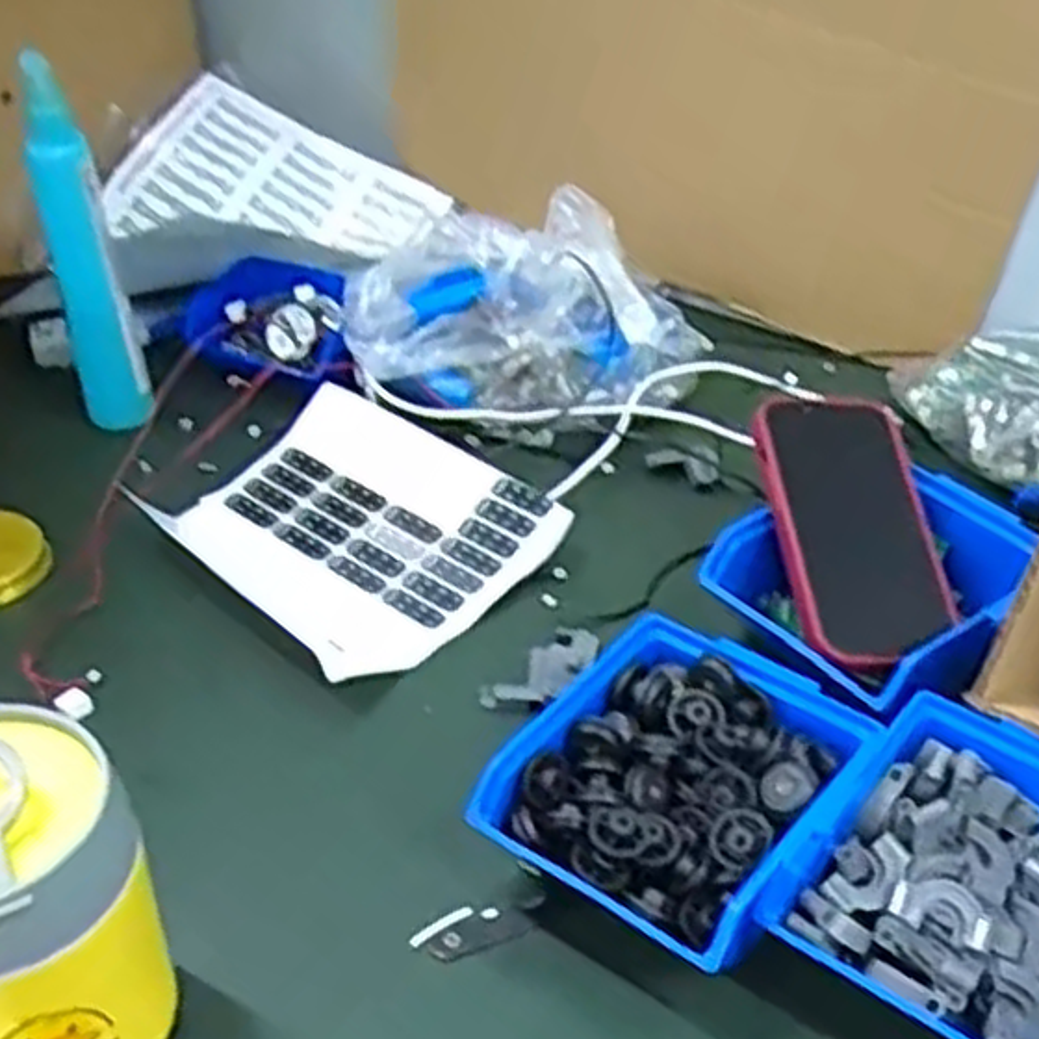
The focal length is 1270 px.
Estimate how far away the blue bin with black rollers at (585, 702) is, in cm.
52.1
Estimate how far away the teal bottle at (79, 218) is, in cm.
73.3
